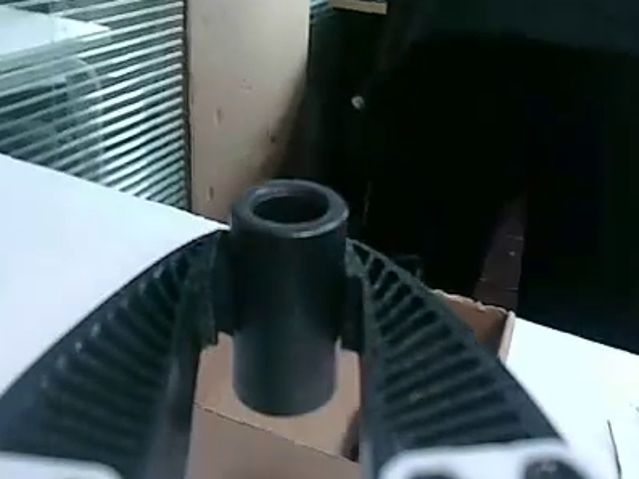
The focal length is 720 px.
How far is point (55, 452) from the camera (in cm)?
8.3
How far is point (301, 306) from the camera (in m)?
0.132
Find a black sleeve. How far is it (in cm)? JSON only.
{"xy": [288, 294], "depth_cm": 13.1}
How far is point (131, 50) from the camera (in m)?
1.120
